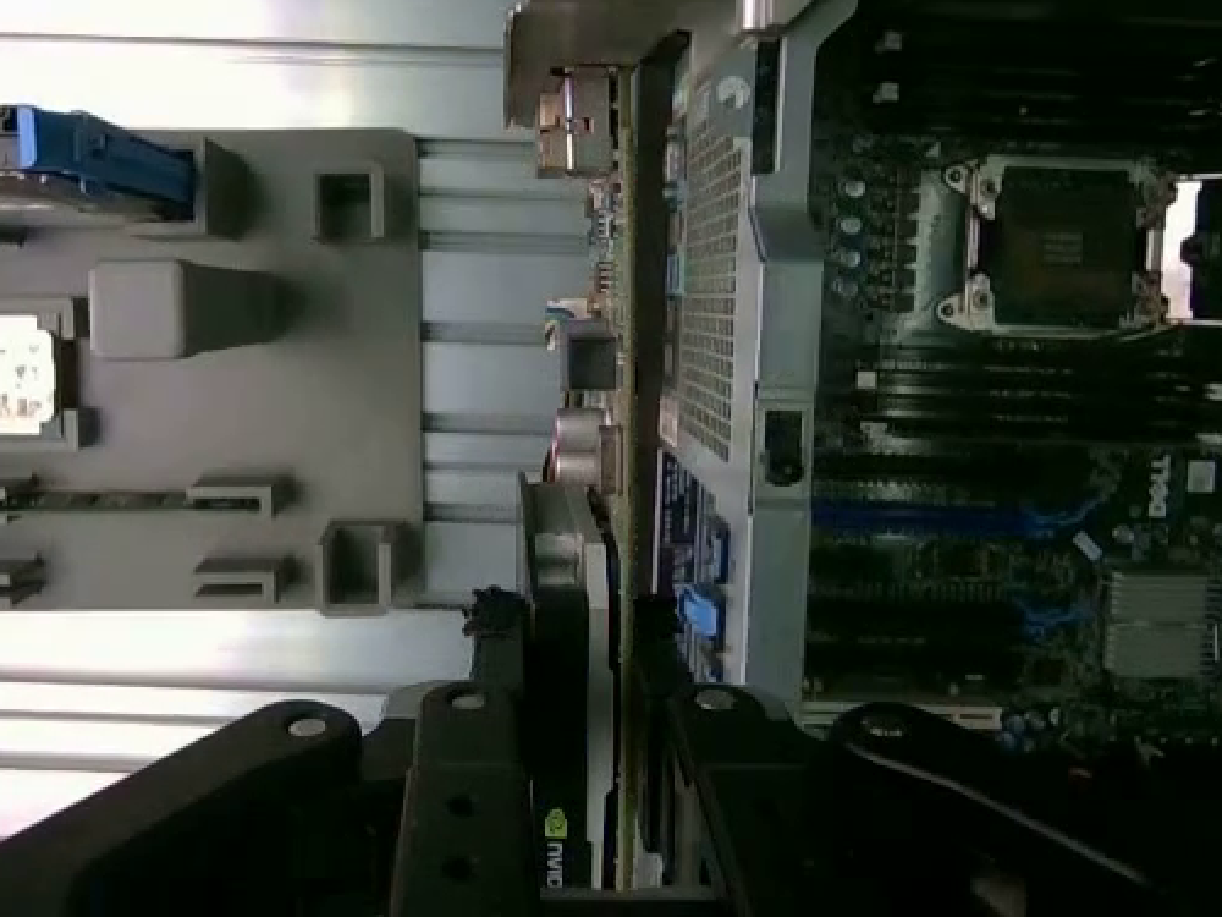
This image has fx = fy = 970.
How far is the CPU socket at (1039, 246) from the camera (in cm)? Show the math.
True span ≈ 8.1 cm
Opposite edges: (966, 244), (1159, 251)
Span in the image = sqrt((1159 - 966)^2 + (251 - 244)^2) = 193 px
Depth = focal length * true span / span in the image = 970 * 8.1 / 193 = 40.7 cm
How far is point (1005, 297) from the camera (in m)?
0.401
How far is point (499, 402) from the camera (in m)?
0.426
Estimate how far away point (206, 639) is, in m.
0.432
